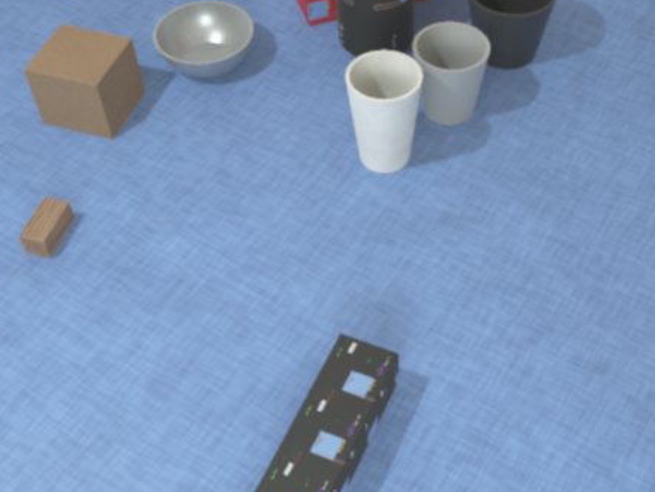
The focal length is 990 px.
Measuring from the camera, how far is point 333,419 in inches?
27.69

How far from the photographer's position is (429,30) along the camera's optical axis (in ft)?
3.005

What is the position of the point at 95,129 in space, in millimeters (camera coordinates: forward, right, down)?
(945, -216, -109)

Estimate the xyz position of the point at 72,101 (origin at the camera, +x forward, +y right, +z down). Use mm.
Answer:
(924, -231, -132)

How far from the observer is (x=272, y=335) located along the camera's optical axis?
0.799 metres

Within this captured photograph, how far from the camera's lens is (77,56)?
921 mm

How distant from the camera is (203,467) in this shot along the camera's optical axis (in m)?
0.731

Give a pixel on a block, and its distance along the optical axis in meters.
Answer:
[47,227], 0.851 meters

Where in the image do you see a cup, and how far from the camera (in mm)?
(445,86), 892 mm

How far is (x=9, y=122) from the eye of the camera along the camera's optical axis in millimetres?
970

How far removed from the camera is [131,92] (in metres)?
0.958

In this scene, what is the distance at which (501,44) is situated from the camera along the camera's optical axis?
0.955 m
